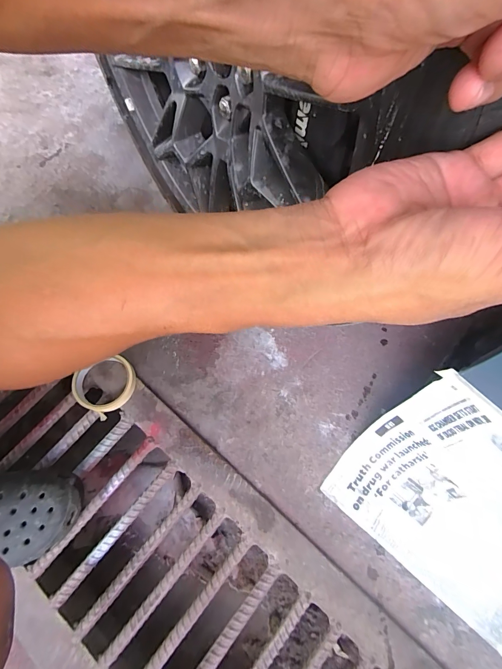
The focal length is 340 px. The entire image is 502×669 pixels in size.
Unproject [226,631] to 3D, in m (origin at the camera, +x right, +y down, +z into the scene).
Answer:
(-0.032, 0.380, 0.428)

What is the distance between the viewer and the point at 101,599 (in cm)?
43.5

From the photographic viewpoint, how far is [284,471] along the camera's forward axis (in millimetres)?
496

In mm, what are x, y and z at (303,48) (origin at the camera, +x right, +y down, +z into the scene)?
(17, -92, 108)

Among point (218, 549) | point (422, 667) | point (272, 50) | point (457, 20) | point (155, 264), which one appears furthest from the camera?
point (218, 549)

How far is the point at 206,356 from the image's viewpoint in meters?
0.557

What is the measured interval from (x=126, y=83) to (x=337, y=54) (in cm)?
57.1

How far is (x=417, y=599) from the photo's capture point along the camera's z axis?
1.467 feet

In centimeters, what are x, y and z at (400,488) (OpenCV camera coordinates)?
(21.7, 22.4, 48.7)

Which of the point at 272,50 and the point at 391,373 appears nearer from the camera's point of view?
the point at 272,50

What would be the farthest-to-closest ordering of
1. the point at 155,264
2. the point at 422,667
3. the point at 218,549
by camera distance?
1. the point at 218,549
2. the point at 422,667
3. the point at 155,264

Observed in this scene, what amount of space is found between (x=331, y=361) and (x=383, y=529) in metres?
0.253

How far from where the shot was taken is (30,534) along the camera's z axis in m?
0.426

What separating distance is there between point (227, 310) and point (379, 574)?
18.96 inches

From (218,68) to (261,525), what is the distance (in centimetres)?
57.4

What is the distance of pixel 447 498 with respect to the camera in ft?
1.509

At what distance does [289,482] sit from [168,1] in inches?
20.03

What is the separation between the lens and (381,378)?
55.7 centimetres

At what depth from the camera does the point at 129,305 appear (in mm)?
167

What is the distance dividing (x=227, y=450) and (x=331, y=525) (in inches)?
7.02

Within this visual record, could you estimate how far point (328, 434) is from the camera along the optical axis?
20.43 inches

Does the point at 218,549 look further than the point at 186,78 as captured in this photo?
Yes

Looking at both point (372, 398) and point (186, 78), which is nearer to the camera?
point (186, 78)
